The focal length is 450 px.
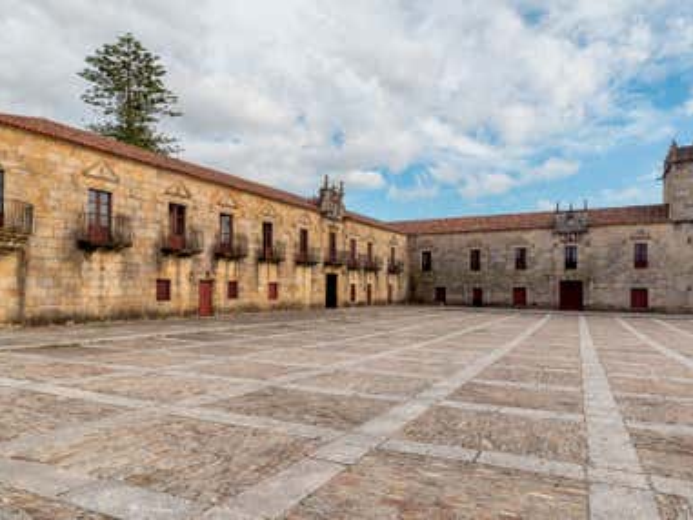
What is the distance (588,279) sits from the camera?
30.7 m

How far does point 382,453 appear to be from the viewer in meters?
3.97

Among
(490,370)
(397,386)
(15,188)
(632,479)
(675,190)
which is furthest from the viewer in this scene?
(675,190)

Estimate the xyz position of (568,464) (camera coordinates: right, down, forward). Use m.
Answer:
(1.84, 1.70, 3.77)

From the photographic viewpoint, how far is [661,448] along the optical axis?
4206 millimetres

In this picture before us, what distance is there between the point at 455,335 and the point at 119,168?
42.1 feet

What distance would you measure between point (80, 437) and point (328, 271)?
2371 centimetres

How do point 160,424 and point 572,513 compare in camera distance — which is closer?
point 572,513

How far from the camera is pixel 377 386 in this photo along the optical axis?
6629mm

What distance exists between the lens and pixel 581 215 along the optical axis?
3103 cm

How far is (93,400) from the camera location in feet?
18.1

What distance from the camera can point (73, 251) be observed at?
14.5 meters

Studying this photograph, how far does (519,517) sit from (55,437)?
4047 mm

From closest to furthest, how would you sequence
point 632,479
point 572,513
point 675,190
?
point 572,513
point 632,479
point 675,190

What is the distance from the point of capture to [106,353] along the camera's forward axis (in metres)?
9.35

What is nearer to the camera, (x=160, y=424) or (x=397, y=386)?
(x=160, y=424)

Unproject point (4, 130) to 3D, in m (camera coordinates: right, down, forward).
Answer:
(-9.77, -3.71, 12.89)

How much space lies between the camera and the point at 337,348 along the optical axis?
10842 millimetres

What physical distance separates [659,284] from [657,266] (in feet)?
3.77

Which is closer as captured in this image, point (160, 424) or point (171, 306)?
point (160, 424)

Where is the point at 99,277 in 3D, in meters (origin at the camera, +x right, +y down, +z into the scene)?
(-8.30, 0.59, 15.14)

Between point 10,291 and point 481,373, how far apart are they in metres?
13.0

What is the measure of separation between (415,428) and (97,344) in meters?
8.95
